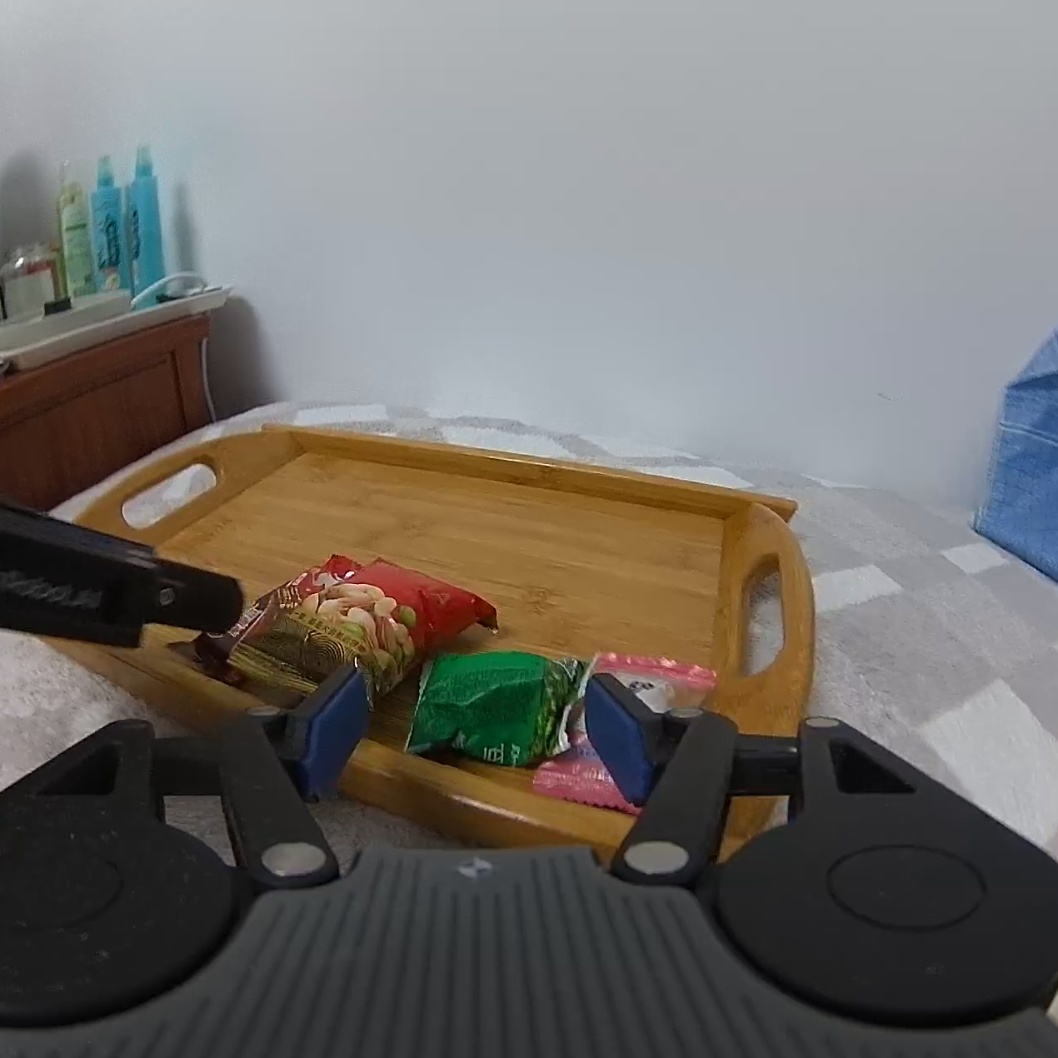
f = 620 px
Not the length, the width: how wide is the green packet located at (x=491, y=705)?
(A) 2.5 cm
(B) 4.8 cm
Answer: B
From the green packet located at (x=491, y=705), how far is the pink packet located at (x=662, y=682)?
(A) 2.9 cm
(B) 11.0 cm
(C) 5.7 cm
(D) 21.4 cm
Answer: C
